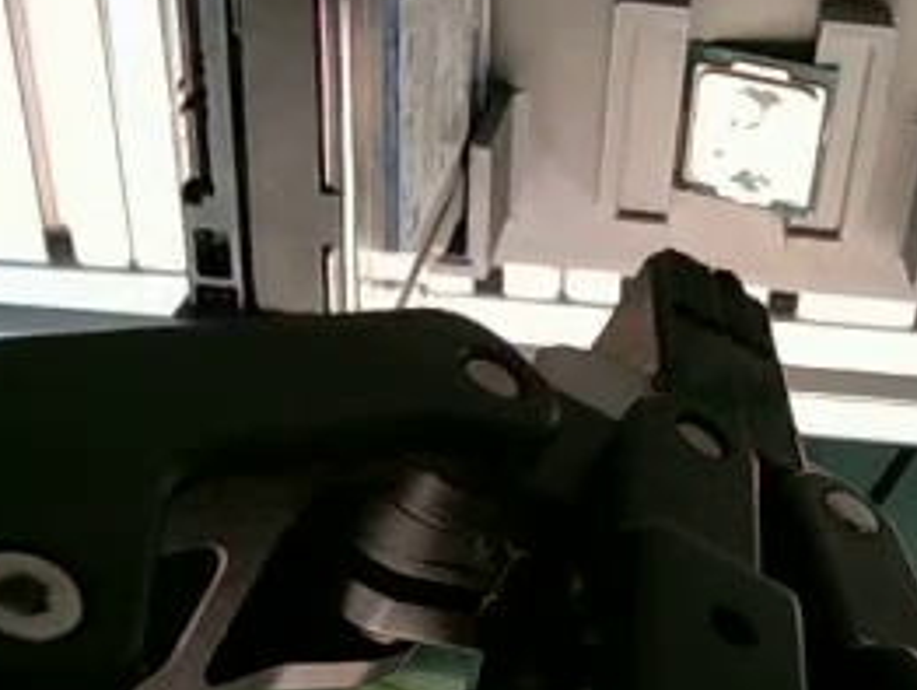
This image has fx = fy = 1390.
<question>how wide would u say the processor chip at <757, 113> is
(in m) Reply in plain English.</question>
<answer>A grasp on the processor chip at <757, 113> requires a jaw opening of about 0.032 m.</answer>
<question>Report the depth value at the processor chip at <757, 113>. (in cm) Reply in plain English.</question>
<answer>Seen from the camera, the processor chip at <757, 113> lies at a depth of 33.0 cm.</answer>
